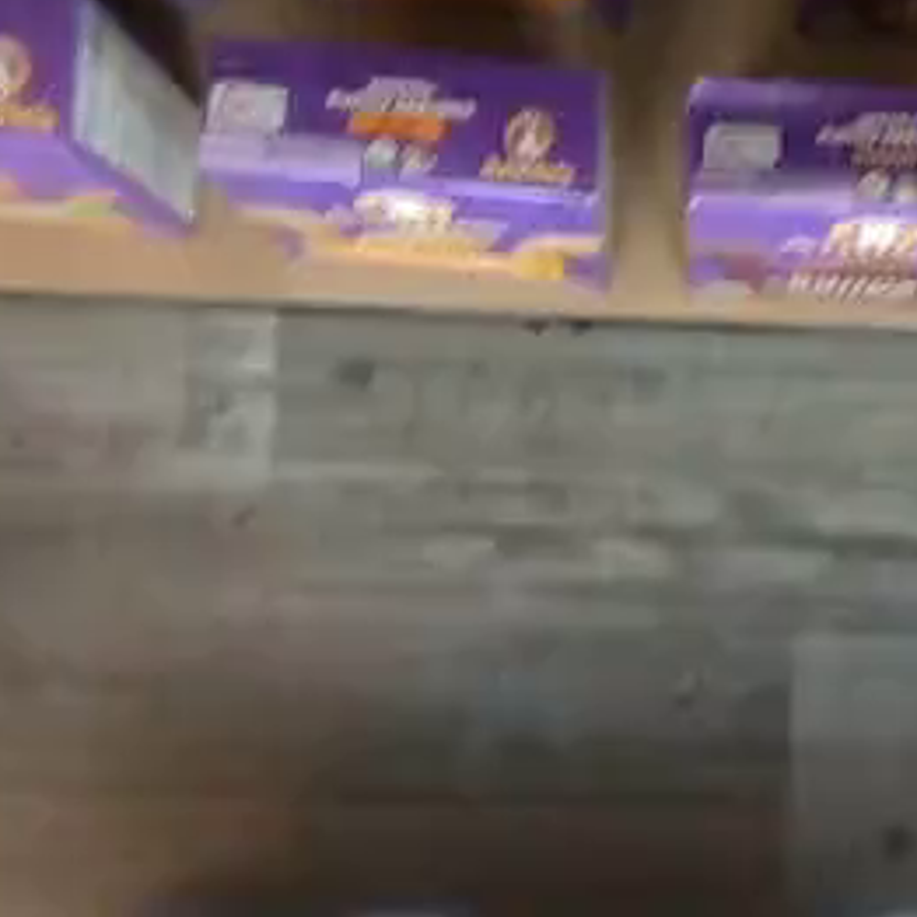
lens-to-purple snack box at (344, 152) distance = 72.6cm
